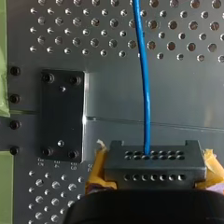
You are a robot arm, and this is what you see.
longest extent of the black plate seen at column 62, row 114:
9.8 cm
